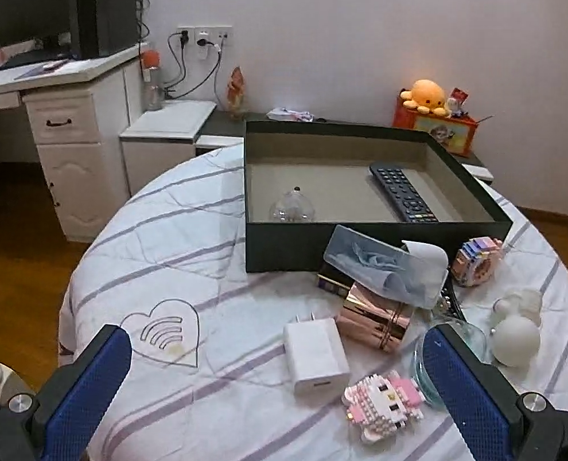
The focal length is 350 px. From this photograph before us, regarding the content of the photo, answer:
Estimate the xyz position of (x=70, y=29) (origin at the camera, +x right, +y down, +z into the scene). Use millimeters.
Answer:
(-777, -737, 965)

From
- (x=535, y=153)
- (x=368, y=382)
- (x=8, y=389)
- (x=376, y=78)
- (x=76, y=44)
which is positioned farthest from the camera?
(x=535, y=153)

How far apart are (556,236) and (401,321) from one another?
210.4 centimetres

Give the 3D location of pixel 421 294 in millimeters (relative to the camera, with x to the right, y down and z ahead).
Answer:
(96, 45, 231)

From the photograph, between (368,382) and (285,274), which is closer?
(368,382)

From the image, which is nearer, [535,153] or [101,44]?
[101,44]

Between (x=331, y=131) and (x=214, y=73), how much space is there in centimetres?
114.0

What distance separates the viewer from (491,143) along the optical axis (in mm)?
1542

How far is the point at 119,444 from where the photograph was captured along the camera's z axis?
18.7cm

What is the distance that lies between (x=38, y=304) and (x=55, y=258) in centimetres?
25.3

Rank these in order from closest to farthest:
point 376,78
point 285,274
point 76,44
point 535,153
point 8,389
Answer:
1. point 285,274
2. point 8,389
3. point 76,44
4. point 376,78
5. point 535,153

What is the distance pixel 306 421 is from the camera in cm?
20.9

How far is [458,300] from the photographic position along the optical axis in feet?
1.002

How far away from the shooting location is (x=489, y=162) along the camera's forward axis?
1602mm

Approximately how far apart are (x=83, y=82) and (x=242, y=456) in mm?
1154

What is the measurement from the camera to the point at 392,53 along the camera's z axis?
52.48 inches

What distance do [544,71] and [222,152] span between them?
5.676 ft

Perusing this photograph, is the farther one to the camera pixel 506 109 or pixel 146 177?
pixel 506 109

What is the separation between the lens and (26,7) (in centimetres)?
101.9

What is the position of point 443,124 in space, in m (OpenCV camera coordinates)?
(0.650, -0.427, 1.289)

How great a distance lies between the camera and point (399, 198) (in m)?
0.411

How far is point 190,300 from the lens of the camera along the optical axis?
0.928 ft

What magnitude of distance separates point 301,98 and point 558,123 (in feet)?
4.646
